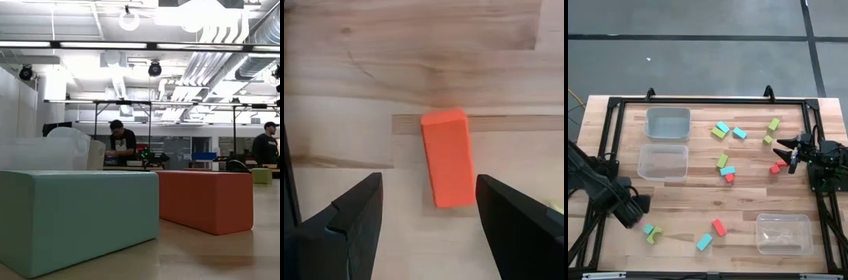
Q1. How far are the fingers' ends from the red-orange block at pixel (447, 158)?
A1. 6.1 cm

